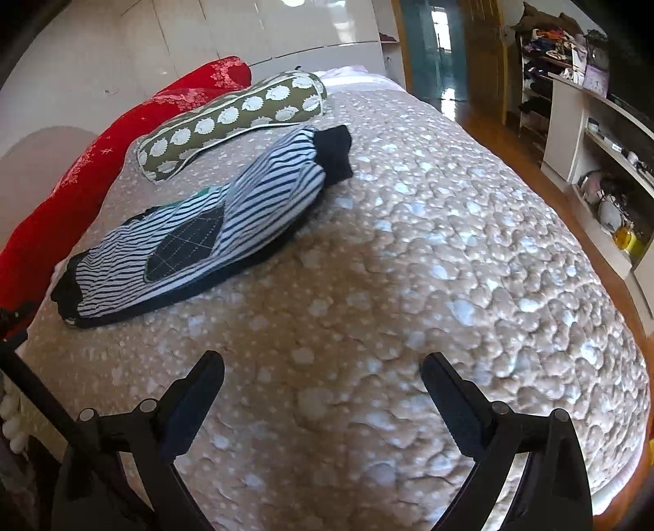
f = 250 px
<question>What's the front-to-back distance from pixel <456, 319> to pixel <245, 295>, relative to the camera?
(1) 19 mm
(2) 41 mm</question>
<answer>2</answer>
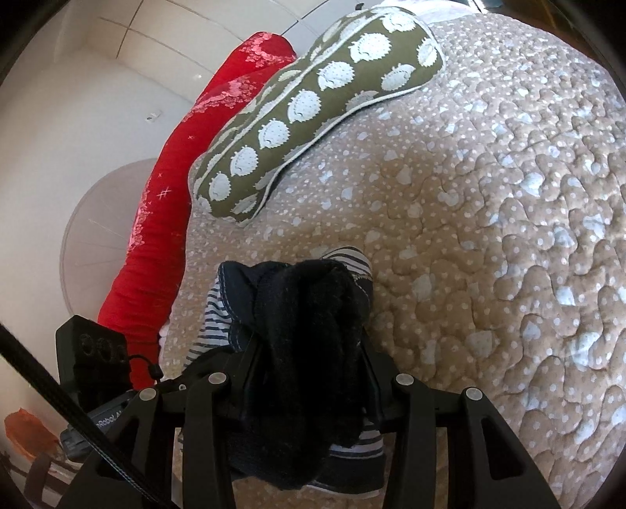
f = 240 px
<question>What's the front-to-back distance from pixel <495, 369> to pixel <234, 317>, relative to the camera?
(1) 72 mm
(2) 105 mm
(3) 49 mm</question>
<answer>3</answer>
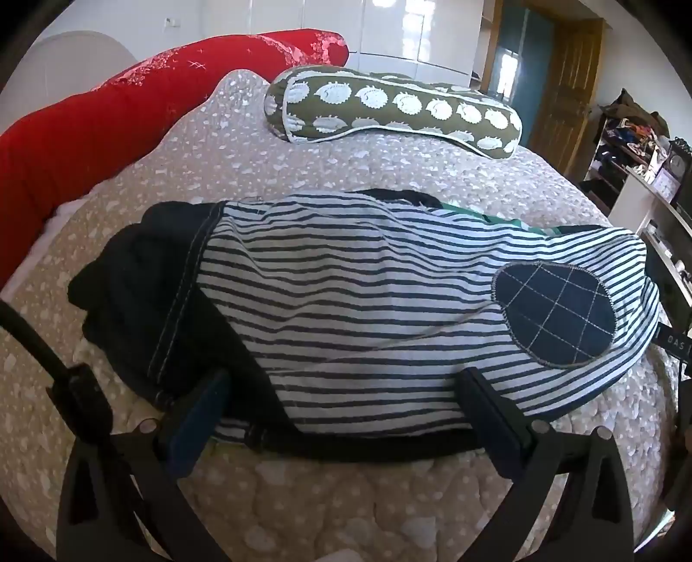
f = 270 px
<question>What's the front-to-back distance from pixel <357, 352> to pixel <339, 224>, relative to the camera?
(1) 70 mm
(2) 34 mm
(3) 16 mm
(4) 146 mm</question>
<answer>2</answer>
